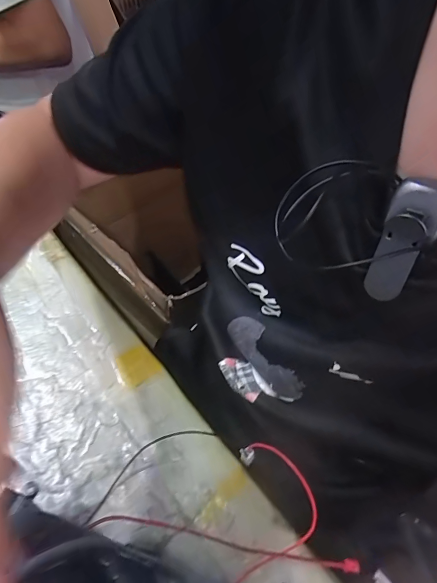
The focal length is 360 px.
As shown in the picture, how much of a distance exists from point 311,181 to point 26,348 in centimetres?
29.3

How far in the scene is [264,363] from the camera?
283 millimetres

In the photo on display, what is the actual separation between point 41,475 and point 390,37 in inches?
13.83

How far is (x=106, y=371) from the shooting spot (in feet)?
1.067

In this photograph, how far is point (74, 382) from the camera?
0.317m

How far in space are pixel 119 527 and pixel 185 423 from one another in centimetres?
8.5

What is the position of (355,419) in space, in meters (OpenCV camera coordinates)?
(0.096, 0.089, 0.252)

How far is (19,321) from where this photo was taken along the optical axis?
34.9 centimetres

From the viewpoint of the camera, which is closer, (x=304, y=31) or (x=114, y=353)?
(x=304, y=31)

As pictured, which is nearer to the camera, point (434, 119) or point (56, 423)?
point (434, 119)

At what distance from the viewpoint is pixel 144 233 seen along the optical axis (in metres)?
1.113

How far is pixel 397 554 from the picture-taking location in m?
0.423

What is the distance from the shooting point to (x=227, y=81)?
0.755 ft

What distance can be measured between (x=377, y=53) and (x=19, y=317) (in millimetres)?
354

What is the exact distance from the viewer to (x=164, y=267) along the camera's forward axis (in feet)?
4.083

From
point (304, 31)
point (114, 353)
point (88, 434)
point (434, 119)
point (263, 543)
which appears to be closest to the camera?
point (434, 119)

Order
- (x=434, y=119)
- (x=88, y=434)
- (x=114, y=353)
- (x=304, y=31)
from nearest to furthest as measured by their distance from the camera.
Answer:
(x=434, y=119) < (x=304, y=31) < (x=88, y=434) < (x=114, y=353)

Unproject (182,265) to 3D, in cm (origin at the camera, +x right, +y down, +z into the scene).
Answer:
(-12.9, -9.2, 129.3)

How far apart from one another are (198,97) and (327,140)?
0.112 meters

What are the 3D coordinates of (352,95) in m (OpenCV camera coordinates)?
(0.065, -0.095, 0.175)

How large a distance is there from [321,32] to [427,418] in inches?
8.84

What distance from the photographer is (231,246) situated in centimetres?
27.9
